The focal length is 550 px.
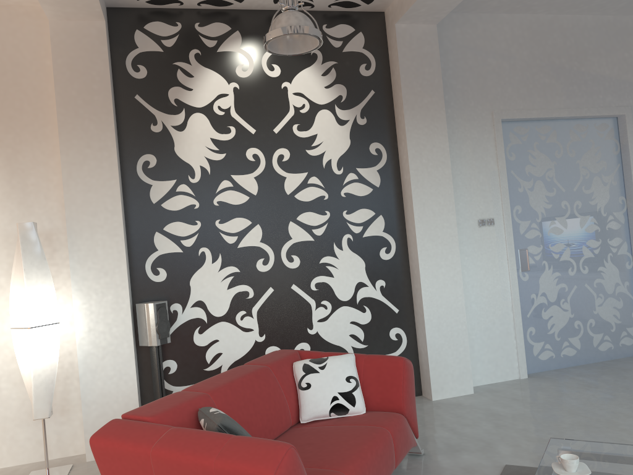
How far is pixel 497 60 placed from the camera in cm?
528

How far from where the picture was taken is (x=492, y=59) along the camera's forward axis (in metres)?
5.27

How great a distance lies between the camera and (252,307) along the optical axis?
460 cm

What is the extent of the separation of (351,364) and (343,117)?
235 cm

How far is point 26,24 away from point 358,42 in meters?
2.72

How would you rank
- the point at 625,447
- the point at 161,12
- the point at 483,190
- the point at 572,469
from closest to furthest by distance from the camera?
the point at 572,469, the point at 625,447, the point at 161,12, the point at 483,190

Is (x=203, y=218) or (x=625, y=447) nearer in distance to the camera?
(x=625, y=447)

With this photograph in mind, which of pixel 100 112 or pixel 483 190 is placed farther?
pixel 483 190

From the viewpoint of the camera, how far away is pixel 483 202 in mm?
5170

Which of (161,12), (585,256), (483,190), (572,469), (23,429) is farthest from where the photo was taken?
(585,256)

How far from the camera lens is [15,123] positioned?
4.21m

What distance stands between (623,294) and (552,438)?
11.1ft

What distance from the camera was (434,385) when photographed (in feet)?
15.6

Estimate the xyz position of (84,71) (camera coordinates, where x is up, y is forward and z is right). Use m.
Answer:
(1.26, 4.16, -1.76)

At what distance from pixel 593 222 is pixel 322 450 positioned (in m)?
4.15

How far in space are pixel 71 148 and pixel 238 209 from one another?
1.36m

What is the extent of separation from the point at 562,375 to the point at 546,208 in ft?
5.27

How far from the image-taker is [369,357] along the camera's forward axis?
3485 mm

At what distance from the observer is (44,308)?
150 inches

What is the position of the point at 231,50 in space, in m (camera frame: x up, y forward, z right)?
(1.59, 4.65, -0.72)

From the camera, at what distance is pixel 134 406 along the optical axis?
4.15 metres

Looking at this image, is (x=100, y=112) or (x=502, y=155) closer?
(x=100, y=112)

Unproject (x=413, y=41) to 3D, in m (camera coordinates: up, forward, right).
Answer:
(1.74, 4.85, 0.86)
